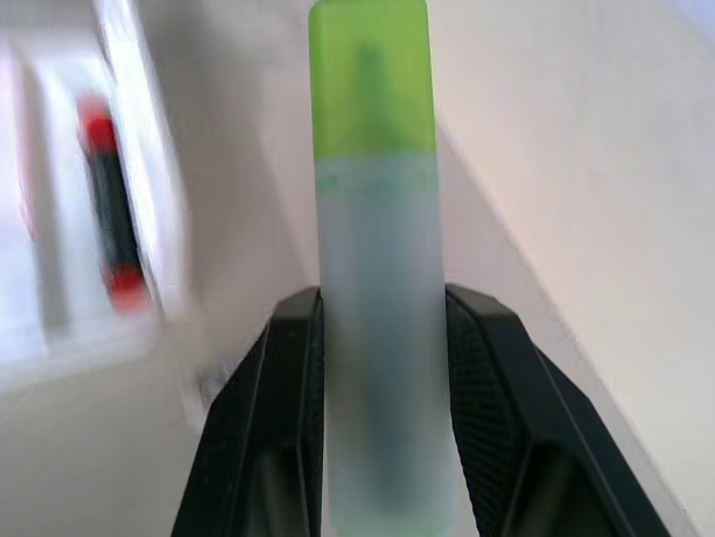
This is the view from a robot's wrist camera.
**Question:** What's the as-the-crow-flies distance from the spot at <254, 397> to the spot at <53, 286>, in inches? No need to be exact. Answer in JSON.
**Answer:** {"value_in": 8}

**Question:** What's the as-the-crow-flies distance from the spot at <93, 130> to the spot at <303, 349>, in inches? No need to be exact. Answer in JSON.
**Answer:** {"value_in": 10}

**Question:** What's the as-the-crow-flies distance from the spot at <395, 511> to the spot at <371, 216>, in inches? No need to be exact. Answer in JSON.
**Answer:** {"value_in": 2}

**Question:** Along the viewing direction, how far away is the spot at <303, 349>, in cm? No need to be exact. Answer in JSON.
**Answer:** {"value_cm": 7}

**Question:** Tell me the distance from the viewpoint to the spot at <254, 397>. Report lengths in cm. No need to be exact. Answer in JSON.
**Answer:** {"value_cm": 6}

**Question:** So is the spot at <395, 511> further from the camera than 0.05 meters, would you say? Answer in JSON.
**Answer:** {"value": true}

